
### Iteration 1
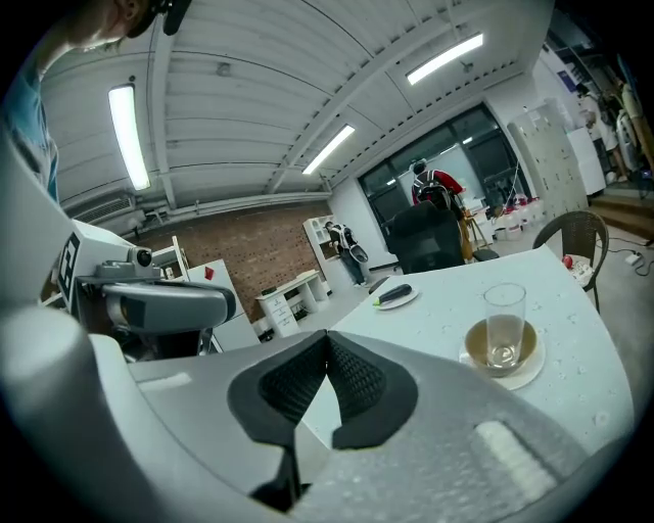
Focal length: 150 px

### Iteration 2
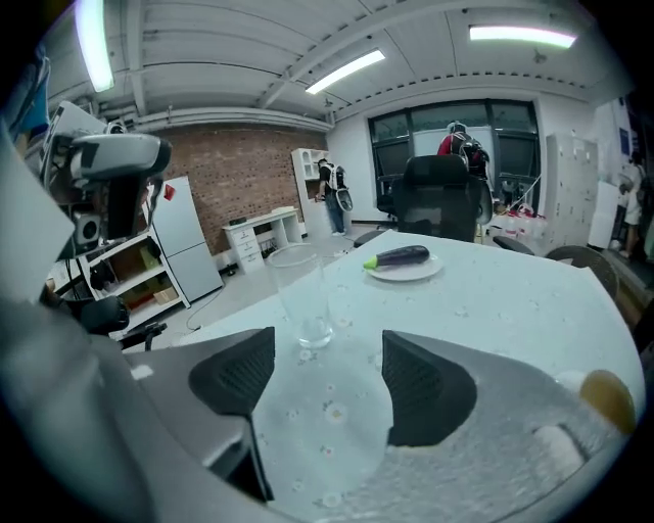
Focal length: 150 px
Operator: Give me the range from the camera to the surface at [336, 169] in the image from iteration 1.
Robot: It's 12.0 feet away.

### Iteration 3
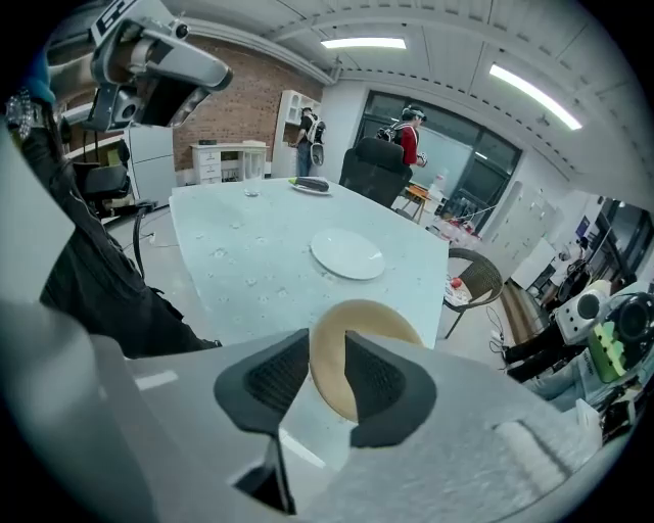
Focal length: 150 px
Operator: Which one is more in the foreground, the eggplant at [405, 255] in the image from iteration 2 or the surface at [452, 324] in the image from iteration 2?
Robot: The surface at [452, 324] in the image from iteration 2 is nearer the lens.
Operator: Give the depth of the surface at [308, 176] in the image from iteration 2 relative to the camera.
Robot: Close to 10.0 feet.
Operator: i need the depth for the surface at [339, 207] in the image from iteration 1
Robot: The camera is 14.3 feet from the surface at [339, 207] in the image from iteration 1.
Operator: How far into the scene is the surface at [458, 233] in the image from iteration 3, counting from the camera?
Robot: 8.0 feet.
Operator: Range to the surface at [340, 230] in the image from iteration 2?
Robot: About 10.5 feet.
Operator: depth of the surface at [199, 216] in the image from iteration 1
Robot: Close to 7.2 feet.
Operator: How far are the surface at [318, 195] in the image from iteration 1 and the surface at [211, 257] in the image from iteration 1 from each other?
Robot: My estimate is 9.4 feet.
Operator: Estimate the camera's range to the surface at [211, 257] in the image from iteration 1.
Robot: The surface at [211, 257] in the image from iteration 1 sits about 7.7 feet away.
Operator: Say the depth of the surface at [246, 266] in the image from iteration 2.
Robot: 7.2 feet.
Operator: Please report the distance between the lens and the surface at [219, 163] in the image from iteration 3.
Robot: 6.0 feet, roughly.
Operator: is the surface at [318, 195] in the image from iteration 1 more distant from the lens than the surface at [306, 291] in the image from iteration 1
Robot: Yep
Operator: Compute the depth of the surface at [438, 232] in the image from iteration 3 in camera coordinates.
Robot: Looks like 8.6 feet.
